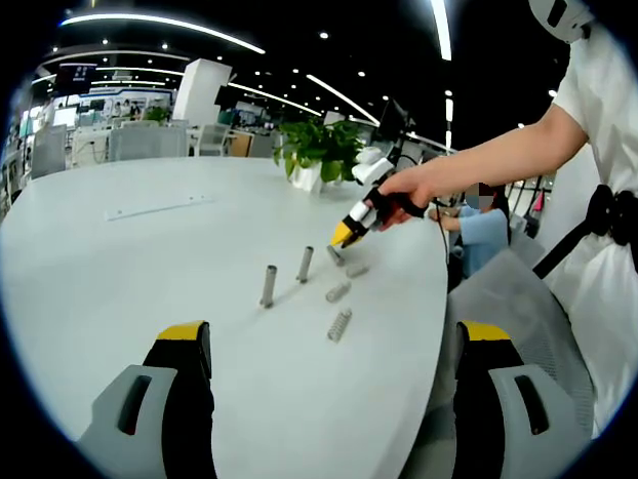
Input: For the spot at pixel (268, 370) and the spot at pixel (262, 134), whose distance to the camera is larger?
Output: spot at pixel (262, 134)
Input: I want to know how far the spot at pixel (348, 254) is from the camera. (in centimeters)
Output: 44.3
Input: Is it the spot at pixel (149, 174) or the spot at pixel (423, 361) that's farther from the camera?
Output: spot at pixel (149, 174)
Input: Which is the closer of the two, the spot at pixel (206, 128) or the spot at pixel (186, 110)?
Output: spot at pixel (206, 128)
Input: Estimate the real-world distance between the spot at pixel (149, 174) and the spot at pixel (186, 110). (in centimeters)
Output: 511.8
